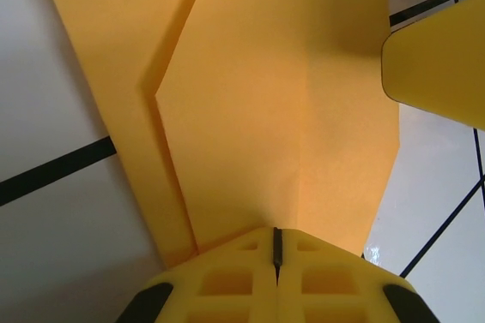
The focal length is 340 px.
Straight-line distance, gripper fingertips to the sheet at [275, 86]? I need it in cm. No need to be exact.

The separation between the fingertips and the sheet at [275, 86] measures 4cm.

